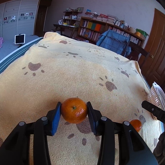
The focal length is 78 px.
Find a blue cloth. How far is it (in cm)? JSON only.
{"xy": [112, 42], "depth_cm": 109.8}
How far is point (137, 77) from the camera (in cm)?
31.8
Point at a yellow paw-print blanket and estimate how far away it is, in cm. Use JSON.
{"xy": [74, 71], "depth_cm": 22.4}
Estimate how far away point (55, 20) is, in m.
2.84
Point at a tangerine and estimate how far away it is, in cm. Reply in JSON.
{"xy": [74, 112], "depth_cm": 9.7}
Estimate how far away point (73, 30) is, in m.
1.75
